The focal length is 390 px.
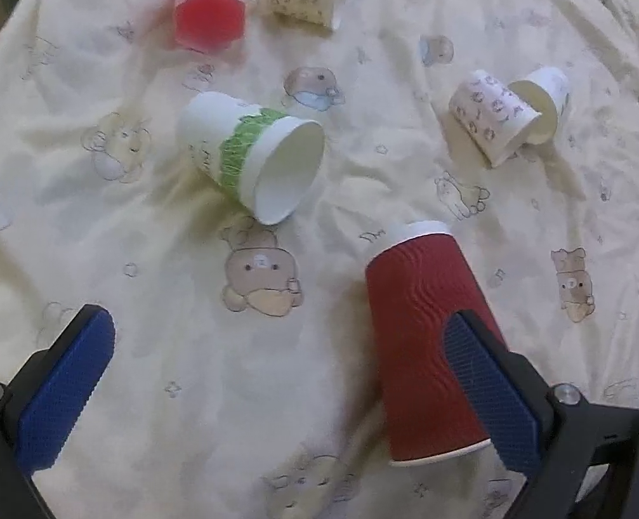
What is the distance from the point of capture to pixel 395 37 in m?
0.36

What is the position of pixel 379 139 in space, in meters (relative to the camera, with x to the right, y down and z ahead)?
(0.051, -0.098, 0.310)

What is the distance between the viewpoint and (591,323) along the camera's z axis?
295 millimetres

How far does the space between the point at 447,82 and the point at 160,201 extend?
296 millimetres

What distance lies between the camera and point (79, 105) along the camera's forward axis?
9.02 inches

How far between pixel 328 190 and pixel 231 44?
164 millimetres

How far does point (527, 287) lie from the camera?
0.969ft

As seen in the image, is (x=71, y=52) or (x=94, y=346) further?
(x=71, y=52)

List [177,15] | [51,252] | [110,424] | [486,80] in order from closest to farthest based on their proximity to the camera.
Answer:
[110,424], [51,252], [177,15], [486,80]

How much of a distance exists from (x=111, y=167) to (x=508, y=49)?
44.8 cm

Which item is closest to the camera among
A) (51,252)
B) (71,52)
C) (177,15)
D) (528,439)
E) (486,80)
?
(528,439)

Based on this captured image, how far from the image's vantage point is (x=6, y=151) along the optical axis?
0.612ft

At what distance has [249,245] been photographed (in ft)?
0.82

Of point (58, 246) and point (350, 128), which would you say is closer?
point (58, 246)

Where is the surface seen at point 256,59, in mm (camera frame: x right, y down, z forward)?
(-53, -173, 307)

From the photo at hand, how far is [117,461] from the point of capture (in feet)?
0.54

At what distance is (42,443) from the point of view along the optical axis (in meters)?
0.06

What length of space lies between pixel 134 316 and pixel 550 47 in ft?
1.95

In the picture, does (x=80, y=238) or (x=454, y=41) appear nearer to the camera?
(x=80, y=238)

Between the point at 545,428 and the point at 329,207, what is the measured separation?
231mm

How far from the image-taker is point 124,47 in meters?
0.26

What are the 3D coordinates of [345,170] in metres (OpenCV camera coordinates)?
(0.020, -0.067, 0.294)

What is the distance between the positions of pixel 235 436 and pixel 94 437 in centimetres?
7.6
